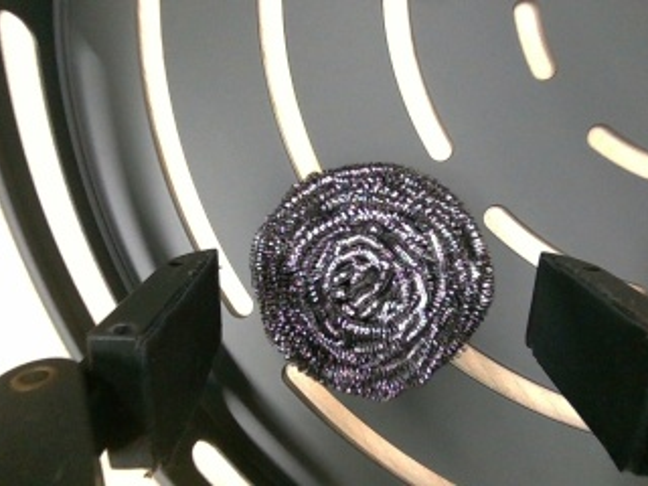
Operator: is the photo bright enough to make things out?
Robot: yes, it's well lit
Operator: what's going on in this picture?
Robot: a round, shiny metal scourer sits on a dark grey surface with curved slots, between two black gripper fingers.
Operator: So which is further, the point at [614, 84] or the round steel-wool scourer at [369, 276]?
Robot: the point at [614, 84]
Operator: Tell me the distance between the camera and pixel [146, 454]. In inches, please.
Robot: around 2.7 inches
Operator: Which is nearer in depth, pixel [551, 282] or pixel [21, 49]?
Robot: pixel [551, 282]
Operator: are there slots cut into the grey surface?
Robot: yes, it has several curved slots.
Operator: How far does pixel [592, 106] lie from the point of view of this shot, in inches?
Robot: around 5.4 inches
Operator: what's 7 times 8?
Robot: fifty-six
